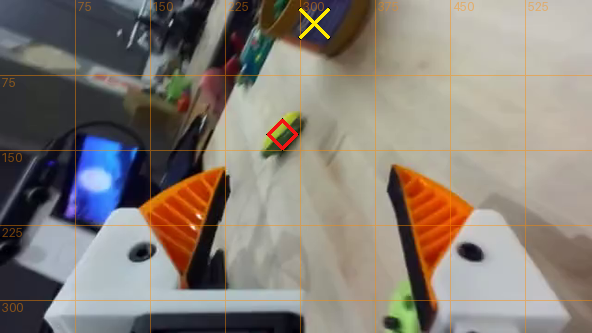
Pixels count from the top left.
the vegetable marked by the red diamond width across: 3.8 centimetres
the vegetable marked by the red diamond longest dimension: 8.7 centimetres
